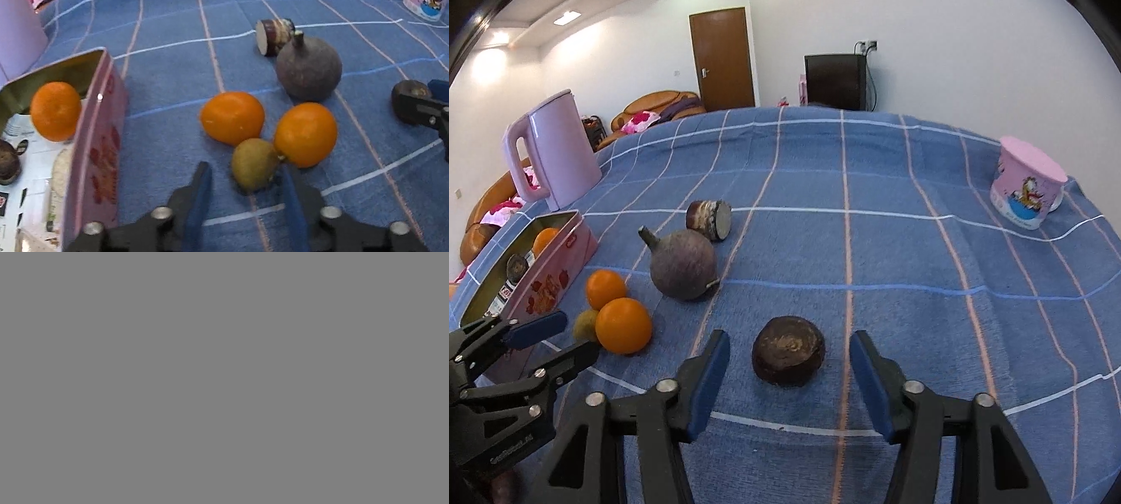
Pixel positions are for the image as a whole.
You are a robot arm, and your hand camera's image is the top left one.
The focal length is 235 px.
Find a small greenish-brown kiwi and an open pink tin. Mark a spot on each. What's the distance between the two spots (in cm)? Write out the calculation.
Small greenish-brown kiwi: at (255, 169), depth ≈ 11.6 cm
Open pink tin: at (100, 138), depth ≈ 11.9 cm
Gap across the image ≈ 9.2 cm
Depth gap = 11.9 - 11.6 = 0.3 cm
Straight-line distance = √(gap across the image² + depth gap²) = √(9.2² + 0.3²) = 9.2 cm
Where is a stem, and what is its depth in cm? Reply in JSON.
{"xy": [298, 38], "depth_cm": 14.0}
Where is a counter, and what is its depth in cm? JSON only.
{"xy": [184, 9], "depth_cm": 29.5}
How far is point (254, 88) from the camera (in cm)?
18.4
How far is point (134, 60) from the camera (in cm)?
21.7
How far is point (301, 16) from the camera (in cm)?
27.4
